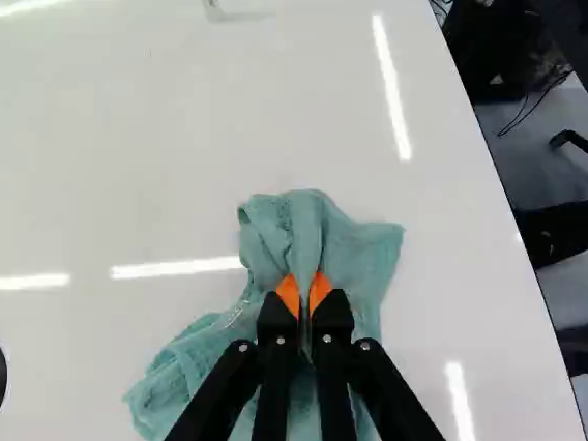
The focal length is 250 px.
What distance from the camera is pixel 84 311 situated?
0.672 ft

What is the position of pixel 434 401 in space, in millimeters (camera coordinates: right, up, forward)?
(107, -137, 171)

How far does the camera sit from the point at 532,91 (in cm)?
122.3

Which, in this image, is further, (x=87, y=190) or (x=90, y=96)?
(x=90, y=96)

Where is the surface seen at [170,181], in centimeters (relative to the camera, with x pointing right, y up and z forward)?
(-11.8, 3.6, 24.4)

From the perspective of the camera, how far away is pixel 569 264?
95.7 centimetres

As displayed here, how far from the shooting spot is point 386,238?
205 millimetres

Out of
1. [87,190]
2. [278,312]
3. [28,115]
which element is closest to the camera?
[278,312]

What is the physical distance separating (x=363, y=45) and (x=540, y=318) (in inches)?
12.83

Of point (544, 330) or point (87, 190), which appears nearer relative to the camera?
point (544, 330)

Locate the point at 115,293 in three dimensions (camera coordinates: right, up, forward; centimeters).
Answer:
(-15.2, -6.3, 20.9)

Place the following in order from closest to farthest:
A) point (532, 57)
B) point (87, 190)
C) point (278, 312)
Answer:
point (278, 312) < point (87, 190) < point (532, 57)

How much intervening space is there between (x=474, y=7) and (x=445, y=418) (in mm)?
1301

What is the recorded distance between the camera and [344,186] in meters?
0.235

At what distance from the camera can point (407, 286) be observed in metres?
0.202

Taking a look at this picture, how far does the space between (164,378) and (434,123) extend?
33.0 centimetres

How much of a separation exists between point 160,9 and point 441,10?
173.8 cm

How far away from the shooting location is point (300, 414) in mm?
152

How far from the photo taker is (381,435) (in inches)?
3.80

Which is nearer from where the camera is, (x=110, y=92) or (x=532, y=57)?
(x=110, y=92)

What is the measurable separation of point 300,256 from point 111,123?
9.80 inches

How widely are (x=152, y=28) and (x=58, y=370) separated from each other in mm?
371

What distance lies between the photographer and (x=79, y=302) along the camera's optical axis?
0.207m
